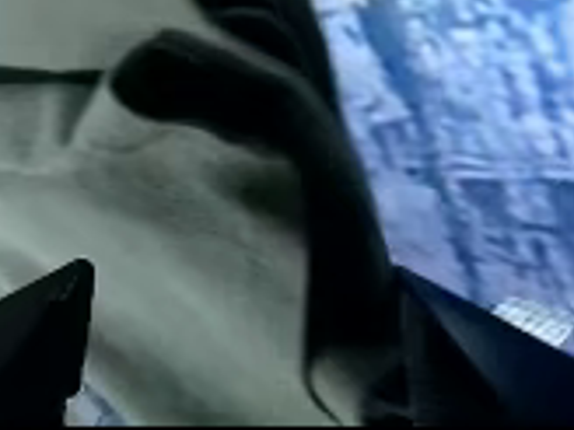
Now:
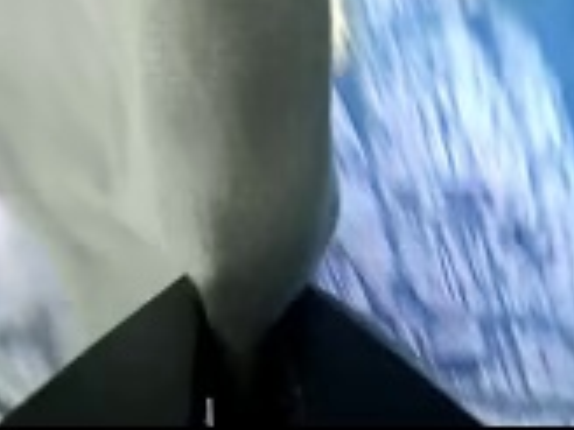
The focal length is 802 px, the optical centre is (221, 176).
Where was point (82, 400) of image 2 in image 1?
on the gripper
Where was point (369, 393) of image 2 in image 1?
on the gripper
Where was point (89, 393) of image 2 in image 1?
on the gripper
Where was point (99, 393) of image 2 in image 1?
on the gripper
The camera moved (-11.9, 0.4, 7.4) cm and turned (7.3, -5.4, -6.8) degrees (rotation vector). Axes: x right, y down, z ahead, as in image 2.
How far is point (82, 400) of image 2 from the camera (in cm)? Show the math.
Same point in image 1: it moves with the camera, so can't triangulate
Depth ≈ 13.0 cm
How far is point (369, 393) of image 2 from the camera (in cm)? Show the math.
Same point in image 1: it moves with the camera, so can't triangulate
Depth ≈ 13.2 cm
